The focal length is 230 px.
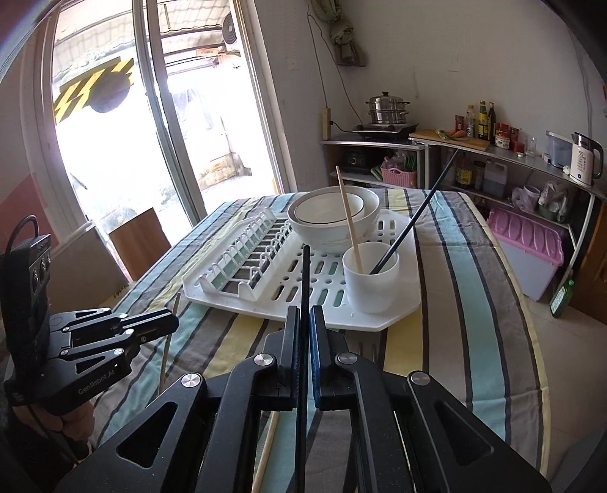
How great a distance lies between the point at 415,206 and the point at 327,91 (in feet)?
4.43

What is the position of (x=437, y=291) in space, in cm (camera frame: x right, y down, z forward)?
(19.0, 5.1, 28.6)

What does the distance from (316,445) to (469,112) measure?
5.558ft

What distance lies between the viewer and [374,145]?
1.20 metres

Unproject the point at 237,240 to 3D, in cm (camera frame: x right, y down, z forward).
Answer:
(-13.6, -3.0, 48.4)

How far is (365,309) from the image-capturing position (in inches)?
10.60

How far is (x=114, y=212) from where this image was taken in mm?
944

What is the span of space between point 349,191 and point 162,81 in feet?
3.92

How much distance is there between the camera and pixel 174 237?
1222 mm

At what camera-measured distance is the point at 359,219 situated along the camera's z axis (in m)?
0.34

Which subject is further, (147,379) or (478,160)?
(478,160)

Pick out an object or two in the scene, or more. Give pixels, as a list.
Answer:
- black chopstick (304, 288)

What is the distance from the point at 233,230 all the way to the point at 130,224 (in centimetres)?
83.2

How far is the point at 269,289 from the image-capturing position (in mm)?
348

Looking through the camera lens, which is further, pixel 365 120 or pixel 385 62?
pixel 365 120

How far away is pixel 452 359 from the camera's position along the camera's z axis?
0.20 metres

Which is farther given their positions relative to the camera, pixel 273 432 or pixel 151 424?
pixel 273 432

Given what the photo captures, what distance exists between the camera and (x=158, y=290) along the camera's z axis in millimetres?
411
